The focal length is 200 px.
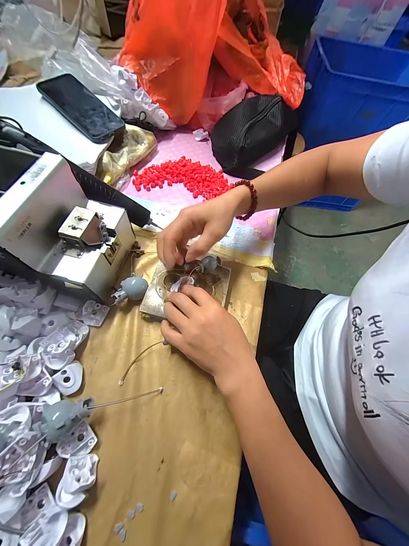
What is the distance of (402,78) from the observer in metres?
1.213

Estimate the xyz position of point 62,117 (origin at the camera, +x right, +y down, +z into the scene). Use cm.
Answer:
(-28.5, -31.2, 39.8)

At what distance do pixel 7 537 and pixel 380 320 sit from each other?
1.269 feet

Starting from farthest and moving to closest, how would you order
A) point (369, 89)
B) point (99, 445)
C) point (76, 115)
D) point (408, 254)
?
point (369, 89) → point (76, 115) → point (99, 445) → point (408, 254)

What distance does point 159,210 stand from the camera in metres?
0.393

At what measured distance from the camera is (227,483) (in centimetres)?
22.3

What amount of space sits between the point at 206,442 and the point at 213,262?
23.0cm

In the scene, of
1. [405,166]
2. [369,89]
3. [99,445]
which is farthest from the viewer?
[369,89]

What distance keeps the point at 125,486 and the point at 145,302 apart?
0.202 metres

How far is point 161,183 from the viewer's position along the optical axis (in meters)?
0.430

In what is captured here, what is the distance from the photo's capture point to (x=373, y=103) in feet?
3.470

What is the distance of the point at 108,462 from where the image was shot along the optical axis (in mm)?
223

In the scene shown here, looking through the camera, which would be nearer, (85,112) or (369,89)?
(85,112)

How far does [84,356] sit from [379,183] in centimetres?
43.4

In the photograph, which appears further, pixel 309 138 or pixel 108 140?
pixel 309 138

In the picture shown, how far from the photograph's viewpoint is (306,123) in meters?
1.099

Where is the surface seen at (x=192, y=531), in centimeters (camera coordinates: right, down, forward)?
(-1.2, 26.9, 20.5)

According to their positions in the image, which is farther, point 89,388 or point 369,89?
point 369,89

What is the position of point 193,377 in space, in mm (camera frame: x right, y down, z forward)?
(-15, 142, 267)

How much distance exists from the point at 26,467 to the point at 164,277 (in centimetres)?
23.4

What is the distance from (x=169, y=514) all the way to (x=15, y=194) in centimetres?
37.2

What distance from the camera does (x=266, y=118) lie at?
0.484m

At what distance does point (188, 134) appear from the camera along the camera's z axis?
1.728 ft
